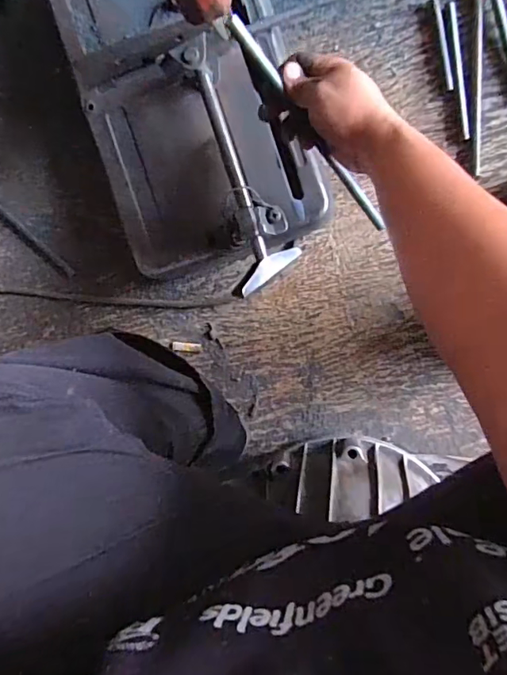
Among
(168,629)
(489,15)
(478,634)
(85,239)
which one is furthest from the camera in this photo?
(85,239)

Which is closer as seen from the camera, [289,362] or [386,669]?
[386,669]

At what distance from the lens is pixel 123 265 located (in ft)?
2.290

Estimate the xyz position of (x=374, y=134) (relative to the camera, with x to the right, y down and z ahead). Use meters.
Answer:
(0.095, -0.160, 0.369)

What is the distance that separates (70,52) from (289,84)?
0.345m

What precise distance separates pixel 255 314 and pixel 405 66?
1.226ft

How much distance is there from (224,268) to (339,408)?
0.248 m

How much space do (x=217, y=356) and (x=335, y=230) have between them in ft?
0.773

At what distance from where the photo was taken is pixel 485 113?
22.69 inches

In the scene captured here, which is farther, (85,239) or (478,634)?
(85,239)

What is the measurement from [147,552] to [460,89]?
1.965 feet

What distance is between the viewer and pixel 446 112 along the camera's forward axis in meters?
0.584

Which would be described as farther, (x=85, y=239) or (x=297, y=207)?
(x=85, y=239)

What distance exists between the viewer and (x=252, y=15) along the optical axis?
1.794ft

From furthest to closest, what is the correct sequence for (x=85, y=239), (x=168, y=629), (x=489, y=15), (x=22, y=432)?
(x=85, y=239) > (x=489, y=15) > (x=22, y=432) > (x=168, y=629)

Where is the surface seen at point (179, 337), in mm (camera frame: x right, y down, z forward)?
(-103, -2, 696)

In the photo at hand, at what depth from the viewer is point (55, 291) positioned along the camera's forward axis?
72.4 cm

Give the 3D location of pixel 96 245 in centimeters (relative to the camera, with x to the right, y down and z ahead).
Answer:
(-22.3, -13.3, 69.9)

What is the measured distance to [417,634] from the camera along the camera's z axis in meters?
0.185

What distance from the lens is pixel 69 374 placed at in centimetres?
43.4

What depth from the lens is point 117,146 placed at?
1.974ft

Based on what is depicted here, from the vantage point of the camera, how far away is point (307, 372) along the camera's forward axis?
67.3 centimetres

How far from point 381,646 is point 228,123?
1.733 ft
